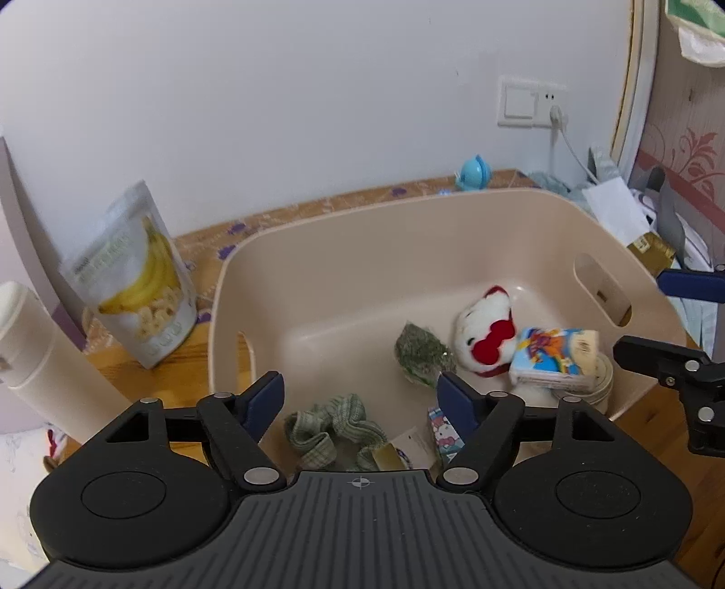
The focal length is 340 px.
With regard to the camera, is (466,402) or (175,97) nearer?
(466,402)

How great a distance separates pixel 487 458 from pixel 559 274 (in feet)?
0.932

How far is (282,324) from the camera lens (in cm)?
29.7

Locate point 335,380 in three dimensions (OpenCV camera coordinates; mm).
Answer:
(-22, 71, 283)

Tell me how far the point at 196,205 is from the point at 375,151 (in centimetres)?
28.1

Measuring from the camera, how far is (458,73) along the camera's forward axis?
0.419 meters

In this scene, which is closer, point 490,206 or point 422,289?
point 490,206

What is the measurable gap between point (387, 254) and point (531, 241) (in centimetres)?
14.7

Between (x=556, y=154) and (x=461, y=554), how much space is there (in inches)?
29.37

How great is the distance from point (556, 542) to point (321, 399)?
0.809 ft

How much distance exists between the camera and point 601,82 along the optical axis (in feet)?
1.543

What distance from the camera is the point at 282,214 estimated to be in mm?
479

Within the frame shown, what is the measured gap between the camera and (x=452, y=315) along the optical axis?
0.320m

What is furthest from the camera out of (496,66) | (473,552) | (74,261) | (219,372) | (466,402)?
(496,66)

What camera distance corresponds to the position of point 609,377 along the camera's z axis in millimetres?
195

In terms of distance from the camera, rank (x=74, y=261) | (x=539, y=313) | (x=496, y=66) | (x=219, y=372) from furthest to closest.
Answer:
(x=496, y=66) → (x=539, y=313) → (x=74, y=261) → (x=219, y=372)

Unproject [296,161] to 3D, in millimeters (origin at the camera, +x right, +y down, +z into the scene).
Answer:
(-93, -195, 455)

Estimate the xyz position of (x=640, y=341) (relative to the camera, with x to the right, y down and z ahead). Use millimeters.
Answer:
(139, 22, 124)

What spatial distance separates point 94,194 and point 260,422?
47.9cm

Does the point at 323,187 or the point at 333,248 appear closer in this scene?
the point at 333,248

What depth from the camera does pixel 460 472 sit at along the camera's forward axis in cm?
6.2

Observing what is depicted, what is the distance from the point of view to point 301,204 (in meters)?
0.495

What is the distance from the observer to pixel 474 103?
46.2 cm
